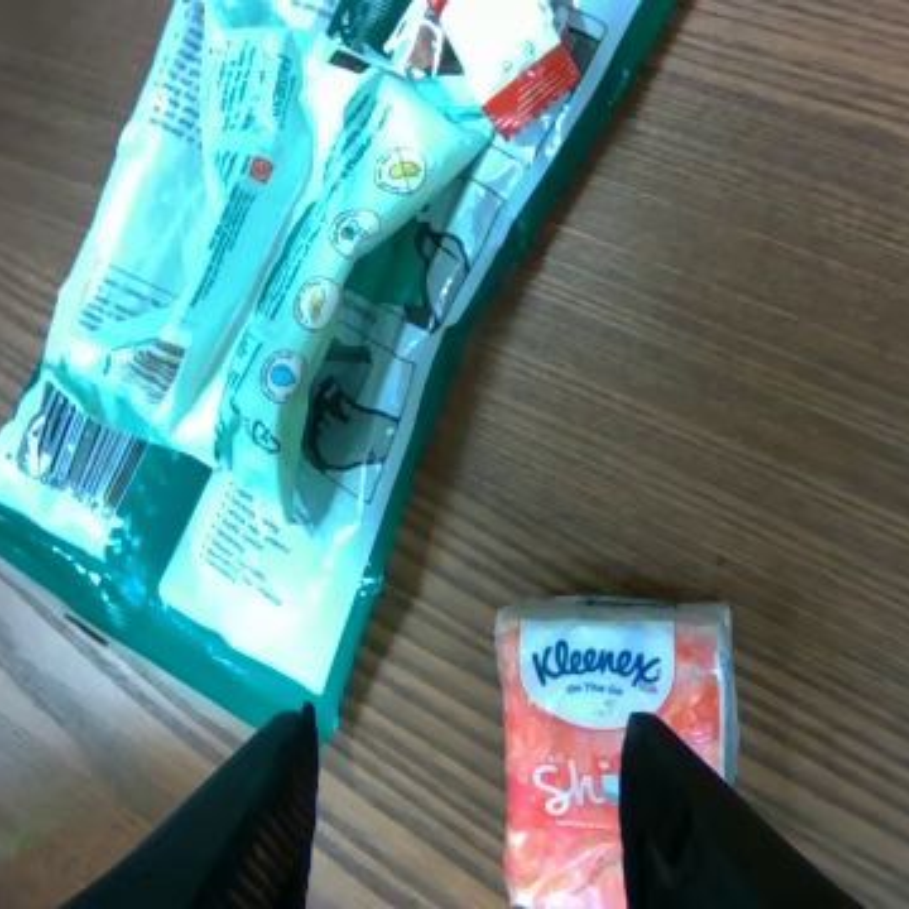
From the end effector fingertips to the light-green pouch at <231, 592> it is sixteen centimetres.
